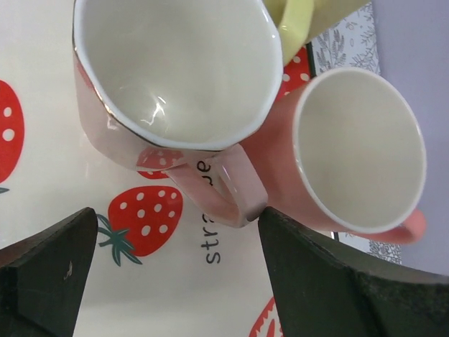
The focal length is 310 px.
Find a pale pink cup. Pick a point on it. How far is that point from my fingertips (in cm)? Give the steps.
Where the fingertips would meet: pixel (177, 214), depth: about 14.9 cm
Pale pink cup: pixel (335, 149), depth: about 19.5 cm
Ahead = object depth - fingertip depth = 19.5 - 14.9 = 4.6 cm
Right of the fingertips: about 10.0 cm
Down from the fingertips: about -3.5 cm
Total distance = sqrt(ahead^2 + right^2 + down^2) = sqrt(4.6^2 + 10.0^2 + (-3.5)^2) = 11.6 cm
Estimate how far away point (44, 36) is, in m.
0.210
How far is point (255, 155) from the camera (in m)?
0.164
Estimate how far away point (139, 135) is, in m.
0.101
